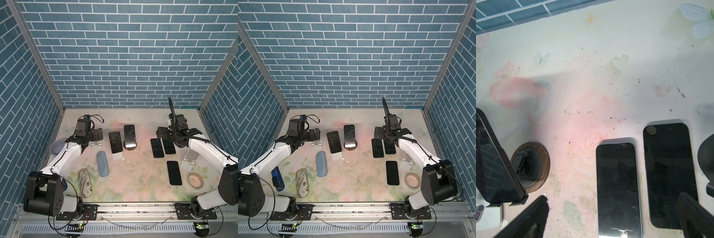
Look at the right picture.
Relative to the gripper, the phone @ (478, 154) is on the left.
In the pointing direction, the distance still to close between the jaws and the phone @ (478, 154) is 9.2 cm.
